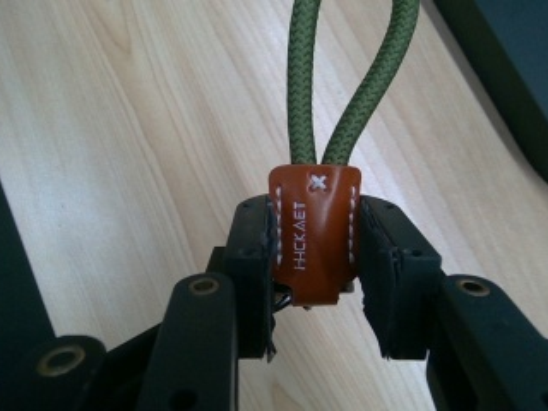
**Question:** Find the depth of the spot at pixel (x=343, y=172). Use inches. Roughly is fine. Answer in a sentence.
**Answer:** Along the camera's viewing axis, the spot at pixel (x=343, y=172) is 4 in out.

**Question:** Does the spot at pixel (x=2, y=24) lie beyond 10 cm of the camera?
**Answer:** Yes.

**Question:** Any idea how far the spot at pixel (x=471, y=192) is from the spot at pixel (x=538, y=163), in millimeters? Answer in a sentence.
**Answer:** The estimated distance from the spot at pixel (x=538, y=163) to the spot at pixel (x=471, y=192) is 40 mm.

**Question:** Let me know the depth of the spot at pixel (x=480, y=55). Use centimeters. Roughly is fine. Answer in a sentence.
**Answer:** Looking through the camera, the spot at pixel (x=480, y=55) is about 21 cm away.

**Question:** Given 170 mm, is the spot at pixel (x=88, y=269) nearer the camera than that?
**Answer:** No.

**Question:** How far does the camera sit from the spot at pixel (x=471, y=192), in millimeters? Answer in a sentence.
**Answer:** The spot at pixel (x=471, y=192) sits 211 mm from the camera.

